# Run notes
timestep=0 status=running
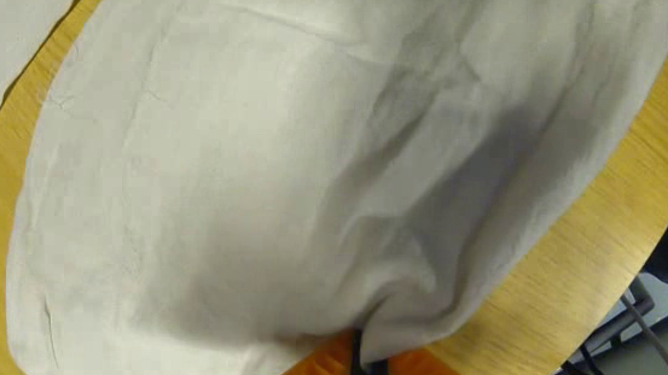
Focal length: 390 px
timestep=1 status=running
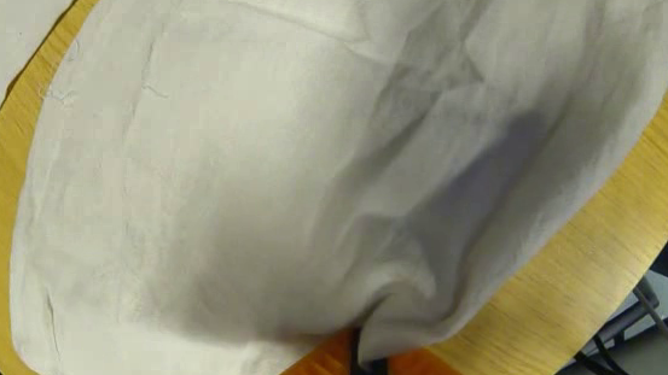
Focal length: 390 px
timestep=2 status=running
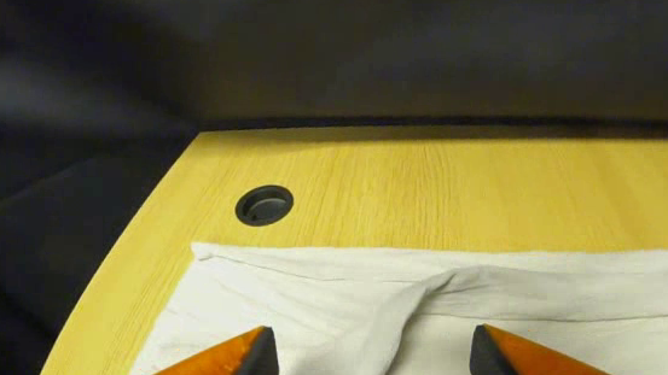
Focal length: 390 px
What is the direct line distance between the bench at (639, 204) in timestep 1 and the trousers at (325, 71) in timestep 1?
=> The bench at (639, 204) in timestep 1 and the trousers at (325, 71) in timestep 1 are 14.9 cm apart.
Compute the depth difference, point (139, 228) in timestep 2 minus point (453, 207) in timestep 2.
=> Point (139, 228) in timestep 2 is more remote from the camera than point (453, 207) in timestep 2 by 6.9 cm.
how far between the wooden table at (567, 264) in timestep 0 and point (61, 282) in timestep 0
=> The distance from the wooden table at (567, 264) in timestep 0 to point (61, 282) in timestep 0 is 24.2 cm.
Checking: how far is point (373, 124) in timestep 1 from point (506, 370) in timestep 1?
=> A string stretched from point (373, 124) in timestep 1 to point (506, 370) in timestep 1 would measure 14.0 cm.
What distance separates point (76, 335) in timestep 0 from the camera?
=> The z-distance from the camera to point (76, 335) in timestep 0 is 16.1 cm.
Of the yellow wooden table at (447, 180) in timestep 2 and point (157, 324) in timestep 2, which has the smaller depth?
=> Between point (157, 324) in timestep 2 and the yellow wooden table at (447, 180) in timestep 2, the nearer to the camera turns out to be point (157, 324) in timestep 2.
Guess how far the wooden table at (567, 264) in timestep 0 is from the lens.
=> The wooden table at (567, 264) in timestep 0 sits 13.9 cm from the camera.
